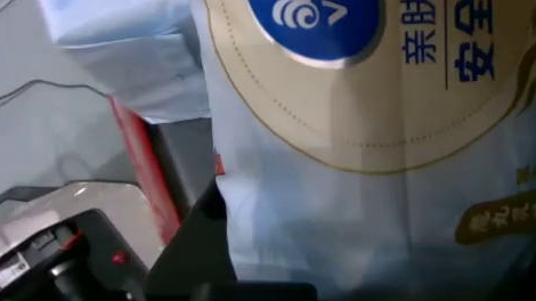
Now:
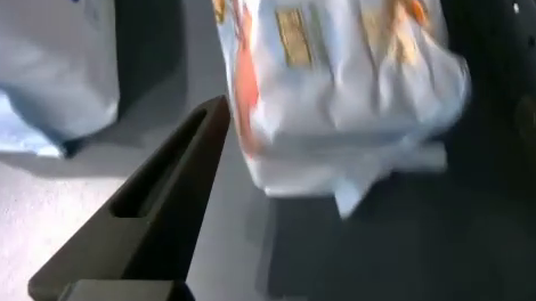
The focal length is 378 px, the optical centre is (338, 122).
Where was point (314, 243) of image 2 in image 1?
hidden
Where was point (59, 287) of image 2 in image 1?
on the gripper
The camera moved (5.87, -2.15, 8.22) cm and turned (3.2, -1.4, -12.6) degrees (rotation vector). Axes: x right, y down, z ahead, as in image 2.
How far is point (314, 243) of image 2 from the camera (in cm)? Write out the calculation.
Match in image 1: hidden, so can't triangulate
Estimated depth ≈ 18.4 cm
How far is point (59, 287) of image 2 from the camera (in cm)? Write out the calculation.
Match in image 1: it moves with the camera, so can't triangulate
Estimated depth ≈ 6.3 cm
